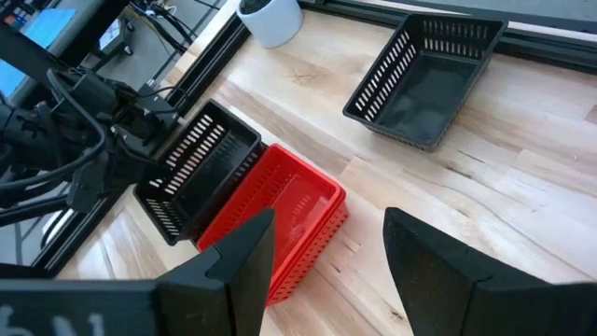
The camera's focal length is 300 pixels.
<question>Estimate depth: point (463, 217).</question>
<answer>29.8 centimeters</answer>
<question>how far away is point (355, 263) from the camera in this shot</question>
<answer>32.9 centimeters</answer>
<question>What's the z-distance of point (402, 147) from the camera?</question>
<answer>36.0 centimeters</answer>
<question>Please tell me the depth of point (324, 27) as seen from the camera.</question>
<answer>51.7 centimeters</answer>
<question>How far back from point (72, 127) is point (217, 126) along the optical axis?</question>
<answer>13.7 centimeters</answer>
<question>Could you estimate how far point (407, 274) is from the camera?</question>
<answer>8.4 centimeters</answer>
